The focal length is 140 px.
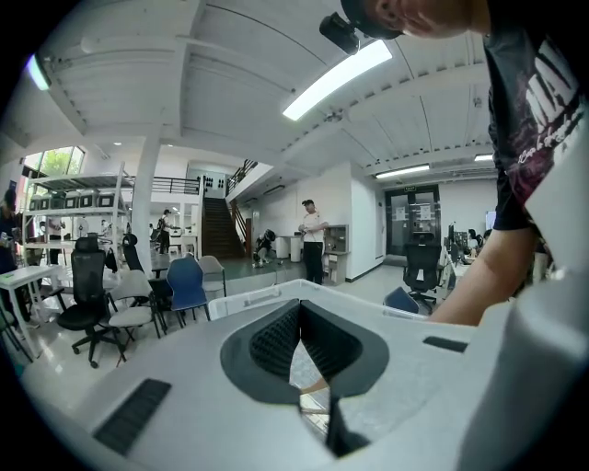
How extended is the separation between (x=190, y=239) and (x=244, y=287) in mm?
2256

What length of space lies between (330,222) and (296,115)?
243.5cm

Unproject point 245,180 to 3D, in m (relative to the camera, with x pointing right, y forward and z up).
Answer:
(-1.678, 4.302, 1.740)

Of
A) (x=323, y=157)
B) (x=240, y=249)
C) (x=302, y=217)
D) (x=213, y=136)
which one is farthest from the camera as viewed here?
(x=240, y=249)

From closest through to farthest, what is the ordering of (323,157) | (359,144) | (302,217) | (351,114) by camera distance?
1. (351,114)
2. (359,144)
3. (323,157)
4. (302,217)

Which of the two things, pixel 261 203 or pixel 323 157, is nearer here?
pixel 323 157

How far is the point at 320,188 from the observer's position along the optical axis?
349.9 centimetres

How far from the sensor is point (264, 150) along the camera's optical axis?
2534 mm

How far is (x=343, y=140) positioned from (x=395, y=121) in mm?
947

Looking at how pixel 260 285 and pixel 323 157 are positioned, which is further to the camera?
pixel 323 157

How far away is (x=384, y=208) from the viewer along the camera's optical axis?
4.392 meters

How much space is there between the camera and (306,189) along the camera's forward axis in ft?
12.801

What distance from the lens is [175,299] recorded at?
1132mm

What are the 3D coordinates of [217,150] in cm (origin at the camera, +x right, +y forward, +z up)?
(-136.2, 202.5, 144.4)

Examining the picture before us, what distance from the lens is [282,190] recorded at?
15.562 ft

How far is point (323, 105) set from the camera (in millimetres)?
1444

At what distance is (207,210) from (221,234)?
65.11 inches

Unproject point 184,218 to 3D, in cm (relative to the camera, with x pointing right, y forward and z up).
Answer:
(-558.7, 586.7, 72.9)

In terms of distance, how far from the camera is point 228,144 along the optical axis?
210.6 cm

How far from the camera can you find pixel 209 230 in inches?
182.51

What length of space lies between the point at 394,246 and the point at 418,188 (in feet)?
7.119

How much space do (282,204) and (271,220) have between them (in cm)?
91.4

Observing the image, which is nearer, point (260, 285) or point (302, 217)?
point (260, 285)
